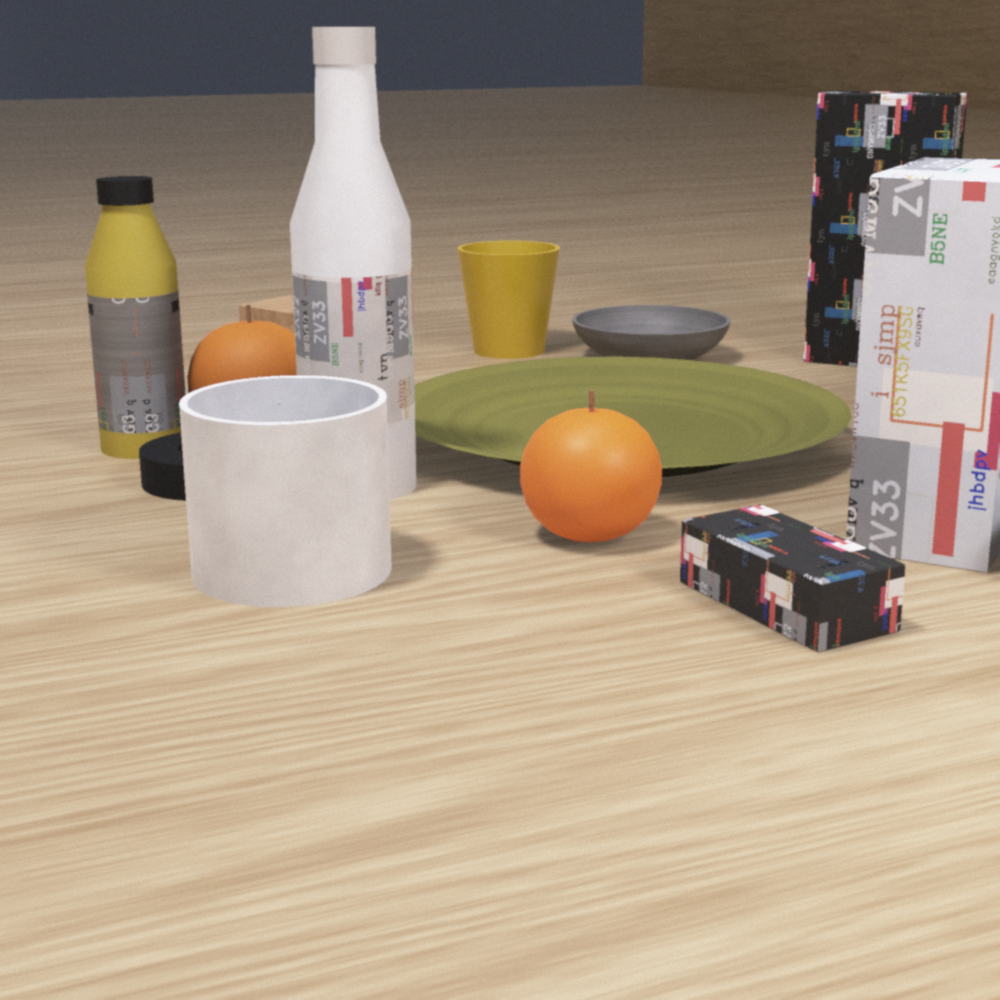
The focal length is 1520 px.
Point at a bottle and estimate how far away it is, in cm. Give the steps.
Location: (355, 247)
Opposite edges: (292, 265), (410, 262)
Size in pixels = sqrt((410 - 292)**2 + (265 - 262)**2) = 118 px
Physical size ~ 5.8 cm
Distance = focal length * physical size / size in pixels = 1520 * 5.8 / 118 = 74.7 cm
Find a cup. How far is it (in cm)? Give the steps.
Location: (508, 295)
Opposite edges: (466, 300), (551, 300)
Size in pixels = 551 - 466 = 85 px
Physical size ~ 6.1 cm
Distance = focal length * physical size / size in pixels = 1520 * 6.1 / 85 = 109.1 cm
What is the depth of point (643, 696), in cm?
55.1
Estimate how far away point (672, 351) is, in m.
1.047
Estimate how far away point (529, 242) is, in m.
1.133
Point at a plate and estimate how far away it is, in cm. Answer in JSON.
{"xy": [640, 390], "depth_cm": 96.9}
